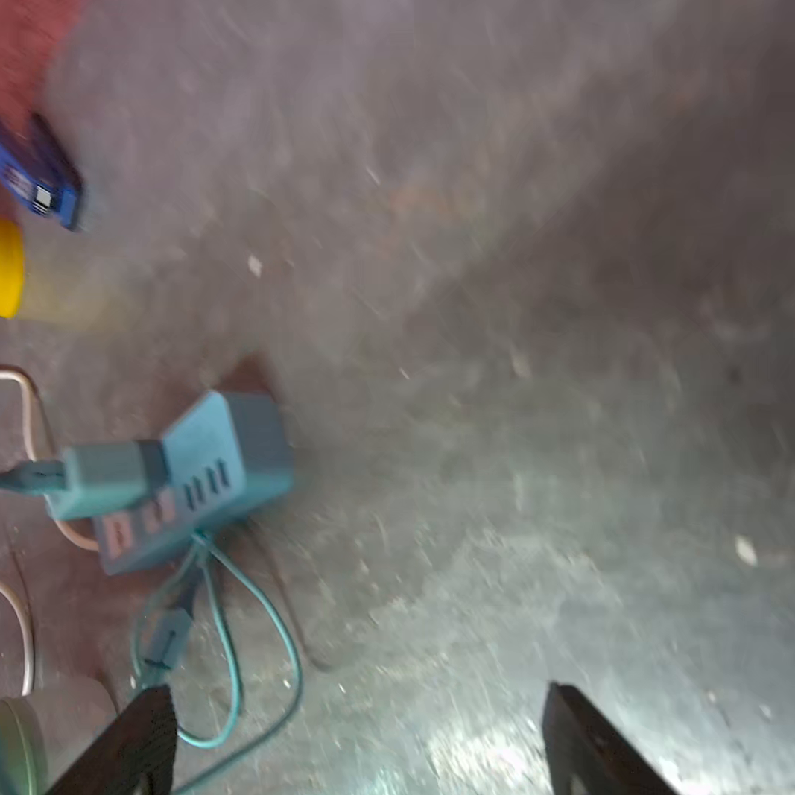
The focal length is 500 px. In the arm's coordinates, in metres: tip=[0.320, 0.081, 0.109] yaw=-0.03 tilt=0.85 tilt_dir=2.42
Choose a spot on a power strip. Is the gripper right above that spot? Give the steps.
Power strip: pixel (224, 449)
Going straight down, the gripper lands at: (551, 608)
Gap right in the picture ≈ -0.138 m
Gap up in the picture ≈ 0.049 m
Picture right, in the arm's axes = (cos(yaw), sin(yaw)) = (cos(-0.03), sin(-0.03)) = (1.000, -0.030)
Picture up, in the arm's axes = (-sin(yaw), cos(yaw)) = (0.030, 1.000)
Move = gap right × picture right + gap up × picture up = -0.138 × (1.000, -0.030) + 0.049 × (0.030, 1.000) = (-0.137, 0.053) m
Goal = tip + move = (0.320, 0.081) + (-0.137, 0.053) = (0.183, 0.134) m
Length of the move = √((-0.137)² + 0.053²) = 0.147 m
Lined up (within 0.02 m)? 0.147 ≥ 0.02, so no
